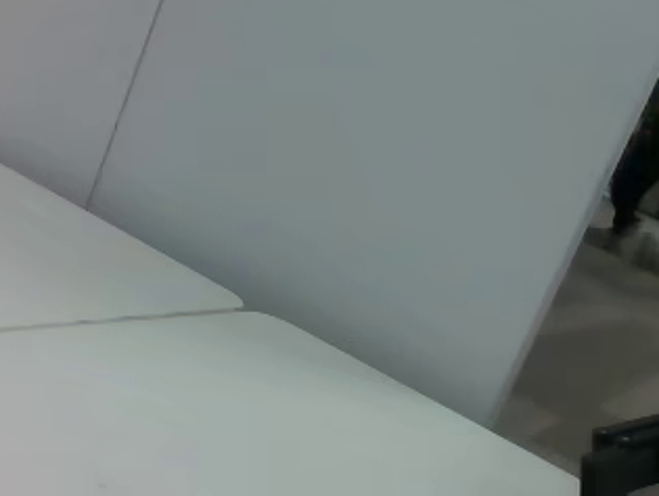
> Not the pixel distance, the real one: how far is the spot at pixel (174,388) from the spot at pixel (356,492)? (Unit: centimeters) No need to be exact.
12 centimeters
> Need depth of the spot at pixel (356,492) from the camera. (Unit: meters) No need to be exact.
0.66 meters
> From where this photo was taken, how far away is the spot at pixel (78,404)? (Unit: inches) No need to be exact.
25 inches
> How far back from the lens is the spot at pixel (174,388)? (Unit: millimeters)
702 millimeters
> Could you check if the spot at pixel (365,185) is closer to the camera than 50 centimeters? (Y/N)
N
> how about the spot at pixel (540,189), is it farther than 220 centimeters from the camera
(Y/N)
N
